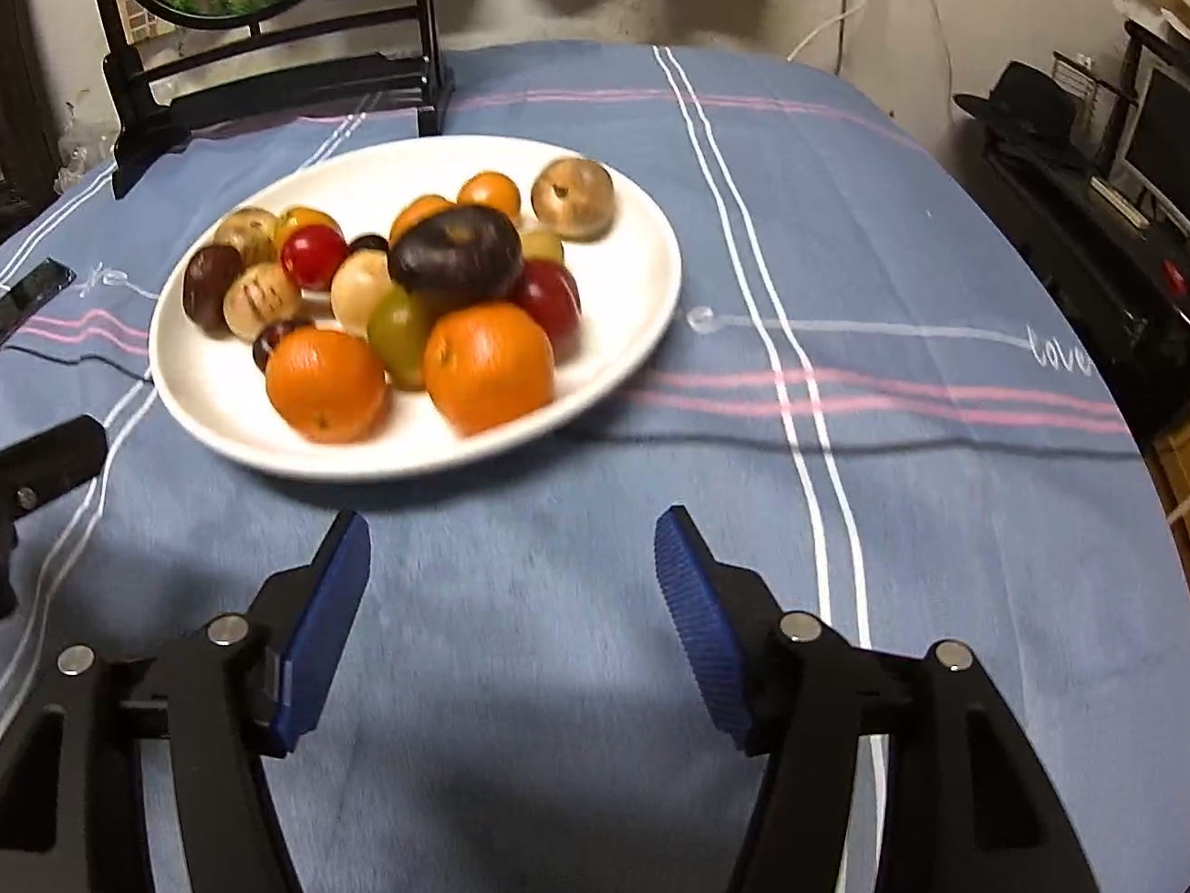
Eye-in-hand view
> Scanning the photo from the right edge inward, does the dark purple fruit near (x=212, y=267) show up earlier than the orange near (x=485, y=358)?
no
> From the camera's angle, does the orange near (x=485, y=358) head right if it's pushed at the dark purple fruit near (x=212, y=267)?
no
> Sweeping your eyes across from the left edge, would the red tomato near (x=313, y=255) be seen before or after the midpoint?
before
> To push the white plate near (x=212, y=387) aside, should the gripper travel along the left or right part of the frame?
left
